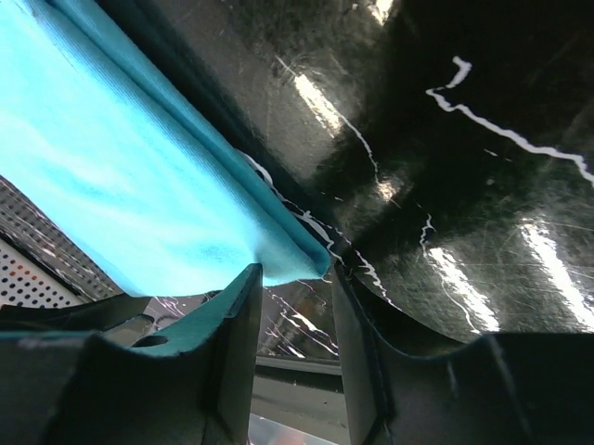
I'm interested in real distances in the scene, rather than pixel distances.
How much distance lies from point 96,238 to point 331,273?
17.1 centimetres

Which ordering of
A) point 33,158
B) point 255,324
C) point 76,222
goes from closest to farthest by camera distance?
1. point 255,324
2. point 33,158
3. point 76,222

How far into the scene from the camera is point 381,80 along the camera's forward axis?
84 mm

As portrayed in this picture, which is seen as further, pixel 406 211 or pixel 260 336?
pixel 260 336

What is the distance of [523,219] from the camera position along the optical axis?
9.2cm

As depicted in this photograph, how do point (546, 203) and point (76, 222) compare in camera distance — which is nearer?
point (546, 203)

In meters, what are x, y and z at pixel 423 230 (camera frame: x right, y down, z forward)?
(0.038, 0.001, 0.111)

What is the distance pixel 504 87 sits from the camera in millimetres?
73

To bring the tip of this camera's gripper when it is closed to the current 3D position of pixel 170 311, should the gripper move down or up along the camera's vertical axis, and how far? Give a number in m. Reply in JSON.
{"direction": "down", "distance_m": 0.061}

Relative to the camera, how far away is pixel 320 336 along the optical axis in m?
0.208

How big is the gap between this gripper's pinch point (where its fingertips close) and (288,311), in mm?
62

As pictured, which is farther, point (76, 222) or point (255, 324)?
point (76, 222)

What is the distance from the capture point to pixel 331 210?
4.94 inches

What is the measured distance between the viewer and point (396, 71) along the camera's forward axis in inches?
3.19

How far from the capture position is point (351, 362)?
0.099 m

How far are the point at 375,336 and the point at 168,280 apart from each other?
0.181m

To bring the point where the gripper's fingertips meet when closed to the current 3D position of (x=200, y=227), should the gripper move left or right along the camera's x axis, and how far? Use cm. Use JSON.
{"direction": "left", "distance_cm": 4.1}

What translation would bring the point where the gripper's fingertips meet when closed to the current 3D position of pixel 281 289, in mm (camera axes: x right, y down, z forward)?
(-8, 14, 40)

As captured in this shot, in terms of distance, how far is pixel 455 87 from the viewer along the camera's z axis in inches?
3.04

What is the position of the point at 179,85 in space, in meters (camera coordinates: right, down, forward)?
(-0.040, -0.046, 0.118)

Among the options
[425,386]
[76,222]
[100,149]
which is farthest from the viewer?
[76,222]

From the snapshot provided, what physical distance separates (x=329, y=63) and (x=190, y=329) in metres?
0.071

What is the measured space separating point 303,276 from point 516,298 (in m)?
0.073

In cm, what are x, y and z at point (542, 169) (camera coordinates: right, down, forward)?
(5.4, -1.3, 8.0)

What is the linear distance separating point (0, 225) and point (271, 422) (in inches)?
17.05

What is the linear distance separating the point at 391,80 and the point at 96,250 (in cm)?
24.7

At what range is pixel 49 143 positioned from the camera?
0.553 ft
